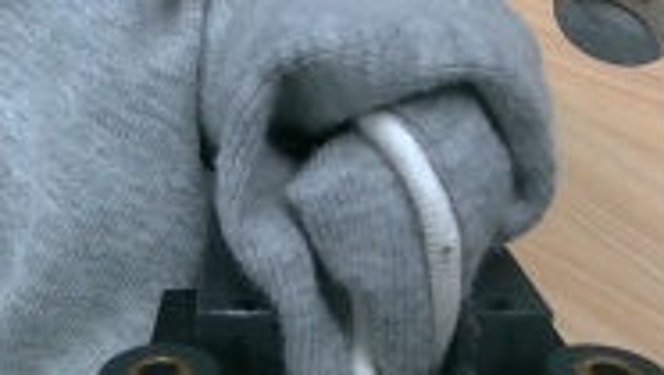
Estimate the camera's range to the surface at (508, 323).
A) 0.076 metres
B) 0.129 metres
A
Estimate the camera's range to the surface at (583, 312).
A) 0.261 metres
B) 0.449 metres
A
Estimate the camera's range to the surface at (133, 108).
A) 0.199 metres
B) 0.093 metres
B
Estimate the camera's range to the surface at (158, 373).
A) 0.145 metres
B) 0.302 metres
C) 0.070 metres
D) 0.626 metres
C
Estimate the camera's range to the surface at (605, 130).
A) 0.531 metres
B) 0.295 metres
B
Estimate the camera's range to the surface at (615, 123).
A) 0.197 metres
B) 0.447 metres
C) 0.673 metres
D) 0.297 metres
D
